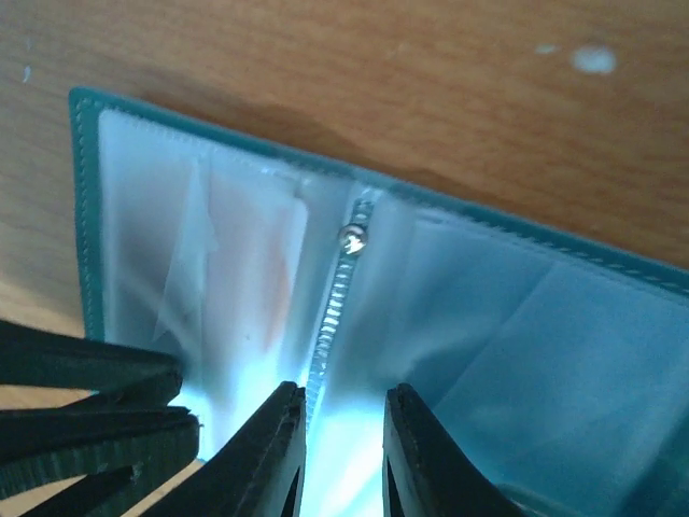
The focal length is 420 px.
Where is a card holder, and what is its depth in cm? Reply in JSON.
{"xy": [542, 338], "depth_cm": 8.0}
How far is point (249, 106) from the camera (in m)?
0.098
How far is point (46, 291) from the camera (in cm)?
14.7
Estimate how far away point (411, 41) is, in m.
0.081
